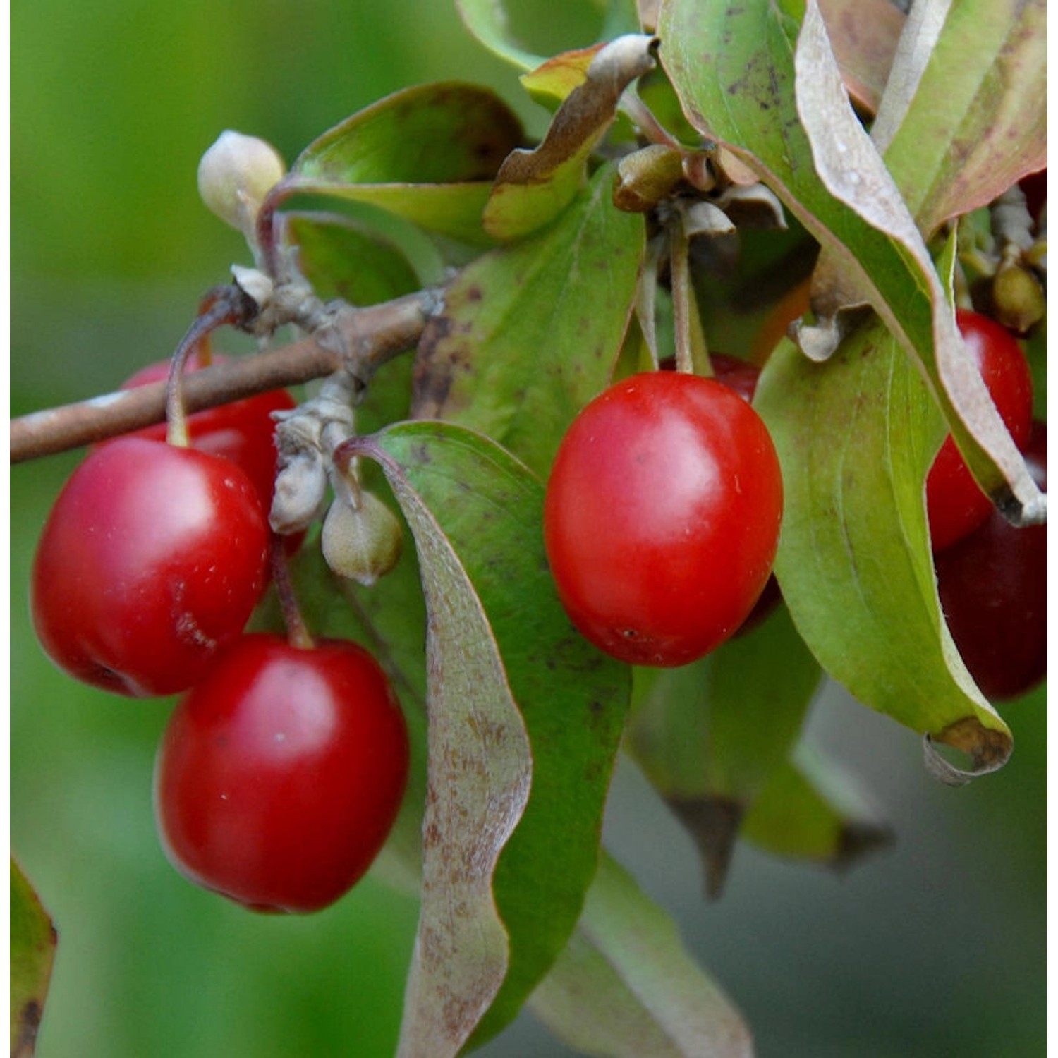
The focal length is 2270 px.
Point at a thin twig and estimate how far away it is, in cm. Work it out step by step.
Pixel: (235, 376)
Edges: (13, 446), (435, 312)
Apparent size = √((435 − 13)² + (446 − 312)²) = 443 px
Actual size ≈ 2.5 cm
Distance from the camera = focal length × actual size ÷ apparent size = 2270 × 2.5 ÷ 443 = 12.8 cm
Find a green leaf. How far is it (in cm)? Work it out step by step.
Pixel: (531, 680)
Edges: (467, 431), (514, 1015)
Apparent size = √((514 − 467)² + (1015 − 431)²) = 586 px
Actual size ≈ 3.1 cm
Distance from the camera = focal length × actual size ÷ apparent size = 2270 × 3.1 ÷ 586 = 12.0 cm
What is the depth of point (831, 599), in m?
0.12
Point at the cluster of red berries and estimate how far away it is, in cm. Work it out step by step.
Pixel: (251, 698)
Edges: (132, 381), (331, 901)
Apparent size = √((331 − 132)² + (901 − 381)²) = 557 px
Actual size ≈ 3.1 cm
Distance from the camera = focal length × actual size ÷ apparent size = 2270 × 3.1 ÷ 557 = 12.6 cm
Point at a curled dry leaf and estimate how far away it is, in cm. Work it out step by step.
Pixel: (566, 142)
Edges: (496, 237), (645, 36)
Apparent size = √((645 − 496)² + (237 − 36)²) = 250 px
Actual size ≈ 1.3 cm
Distance from the camera = focal length × actual size ÷ apparent size = 2270 × 1.3 ÷ 250 = 11.8 cm
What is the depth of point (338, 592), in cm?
13.7
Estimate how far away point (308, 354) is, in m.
0.13
